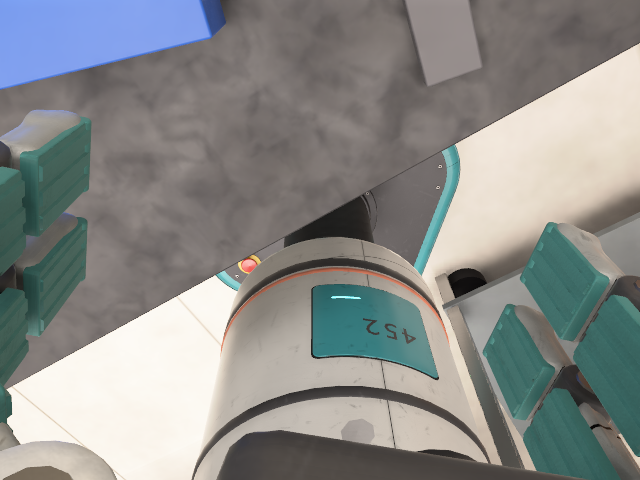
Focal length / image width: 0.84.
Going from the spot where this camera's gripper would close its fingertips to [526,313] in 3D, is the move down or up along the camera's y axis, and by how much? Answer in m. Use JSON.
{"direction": "down", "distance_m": 0.019}

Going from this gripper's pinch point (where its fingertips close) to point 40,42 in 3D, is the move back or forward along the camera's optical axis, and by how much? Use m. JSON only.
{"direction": "forward", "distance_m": 0.164}

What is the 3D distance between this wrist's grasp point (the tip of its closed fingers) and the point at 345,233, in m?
0.692

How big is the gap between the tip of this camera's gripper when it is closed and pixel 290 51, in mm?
263

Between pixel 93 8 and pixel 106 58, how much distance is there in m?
0.027

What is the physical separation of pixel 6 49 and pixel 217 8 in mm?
127

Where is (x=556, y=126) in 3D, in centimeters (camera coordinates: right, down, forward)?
(52.2, -25.1, 118.8)

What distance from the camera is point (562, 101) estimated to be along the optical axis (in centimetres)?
116.1

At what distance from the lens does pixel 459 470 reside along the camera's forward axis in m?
0.033

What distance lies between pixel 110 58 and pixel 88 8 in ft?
0.093

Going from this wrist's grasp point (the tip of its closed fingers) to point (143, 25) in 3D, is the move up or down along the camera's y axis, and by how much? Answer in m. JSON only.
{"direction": "up", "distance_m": 0.126}

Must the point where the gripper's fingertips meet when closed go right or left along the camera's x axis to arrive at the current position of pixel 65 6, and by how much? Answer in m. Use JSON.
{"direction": "left", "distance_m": 0.141}

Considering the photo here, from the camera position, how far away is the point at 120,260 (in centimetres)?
45.7

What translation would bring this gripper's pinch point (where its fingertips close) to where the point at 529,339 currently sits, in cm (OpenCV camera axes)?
(5.9, 2.4, -0.5)

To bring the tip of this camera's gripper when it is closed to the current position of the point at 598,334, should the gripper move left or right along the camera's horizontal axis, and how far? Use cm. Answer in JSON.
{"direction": "right", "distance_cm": 6.3}

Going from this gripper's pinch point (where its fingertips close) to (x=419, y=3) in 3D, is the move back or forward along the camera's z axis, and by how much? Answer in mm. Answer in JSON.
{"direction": "forward", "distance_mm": 198}

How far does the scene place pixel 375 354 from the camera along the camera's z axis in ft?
1.629

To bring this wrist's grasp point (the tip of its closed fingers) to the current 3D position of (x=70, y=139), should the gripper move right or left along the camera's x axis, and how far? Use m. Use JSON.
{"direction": "left", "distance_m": 0.054}

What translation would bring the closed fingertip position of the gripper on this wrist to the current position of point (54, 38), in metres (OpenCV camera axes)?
(-0.152, -0.119, 0.163)

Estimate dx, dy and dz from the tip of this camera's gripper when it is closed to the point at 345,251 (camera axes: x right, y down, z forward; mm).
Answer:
(34, 12, 508)
